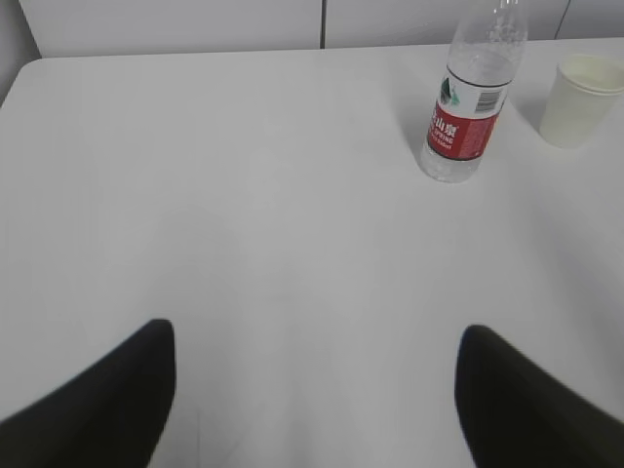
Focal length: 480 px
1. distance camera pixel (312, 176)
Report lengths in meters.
0.519 meters.
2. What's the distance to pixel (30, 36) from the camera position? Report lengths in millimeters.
684 millimeters.
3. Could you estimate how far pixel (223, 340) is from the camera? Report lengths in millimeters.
385 millimeters.
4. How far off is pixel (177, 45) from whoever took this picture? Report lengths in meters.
0.692 meters.
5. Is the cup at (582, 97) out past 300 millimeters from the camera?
Yes.
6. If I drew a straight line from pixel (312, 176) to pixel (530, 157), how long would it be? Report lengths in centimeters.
25.2 centimeters.
